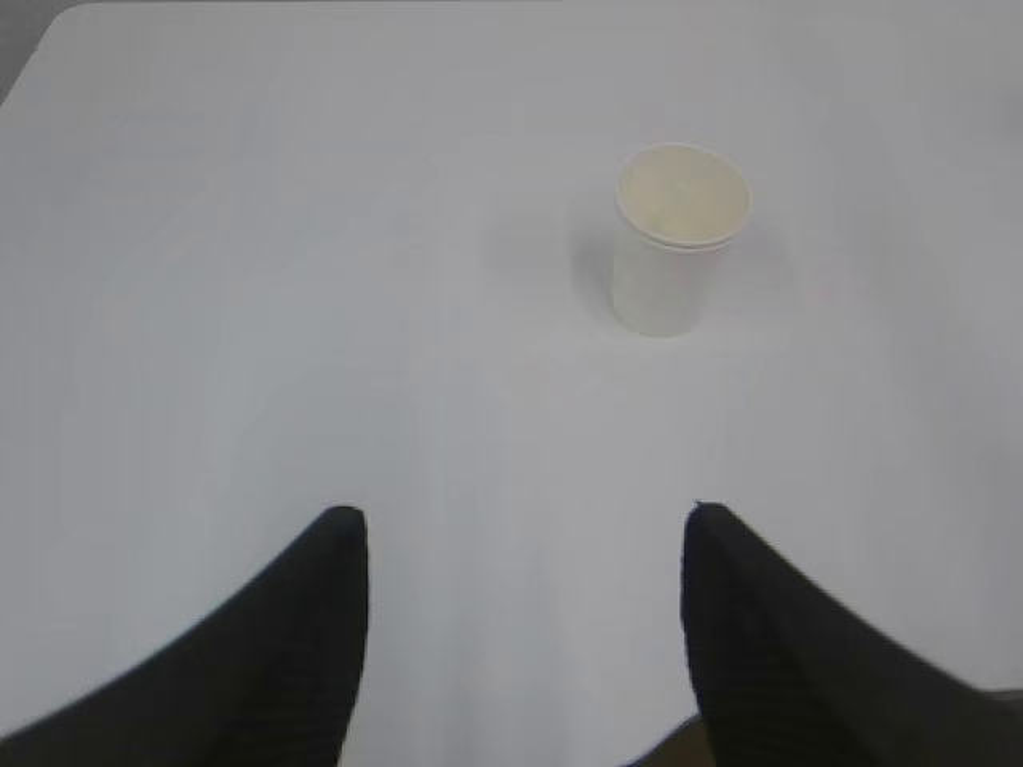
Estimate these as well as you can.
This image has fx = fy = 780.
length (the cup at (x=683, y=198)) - 103 mm
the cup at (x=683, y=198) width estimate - 56 mm
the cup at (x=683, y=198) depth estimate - 424 mm
